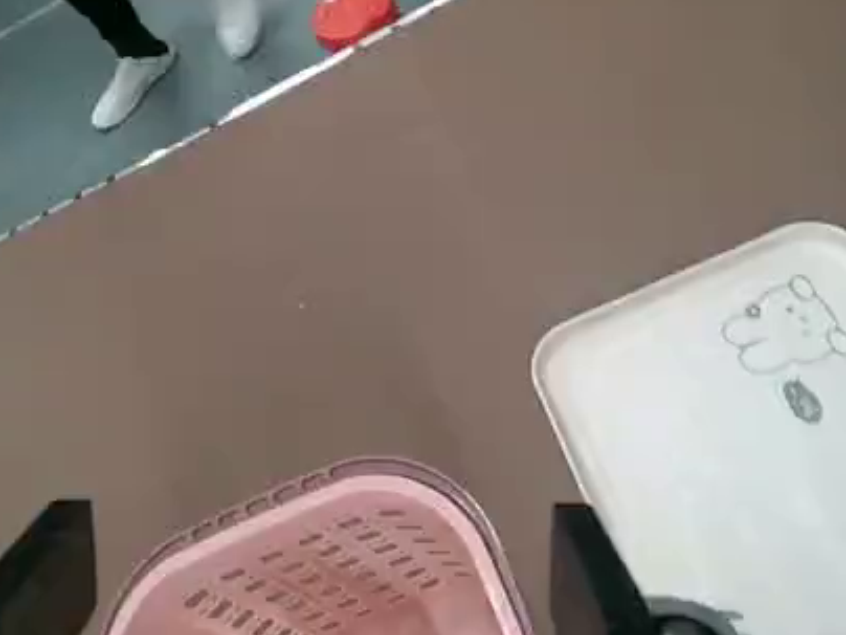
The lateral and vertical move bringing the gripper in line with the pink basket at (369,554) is 0 cm right and 14 cm down.
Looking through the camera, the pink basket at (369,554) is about 43 cm away.
